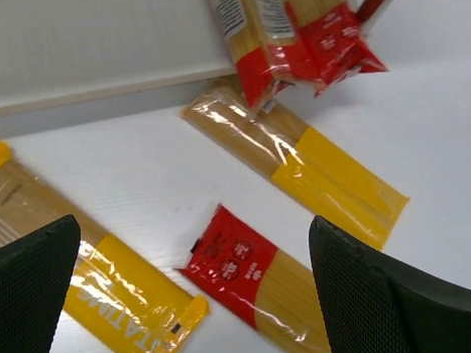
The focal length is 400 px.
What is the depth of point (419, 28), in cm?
55.5
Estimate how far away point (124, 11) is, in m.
0.427
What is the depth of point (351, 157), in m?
0.455
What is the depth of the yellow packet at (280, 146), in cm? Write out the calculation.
Physical size ≈ 25.7 cm
Endpoints: (205, 92), (391, 227)
Size in the image = √((391 - 205)² + (227 - 92)²) = 230 px
Depth = focal length × physical size / size in the image = 400 × 25.7 / 230 = 44.7 cm
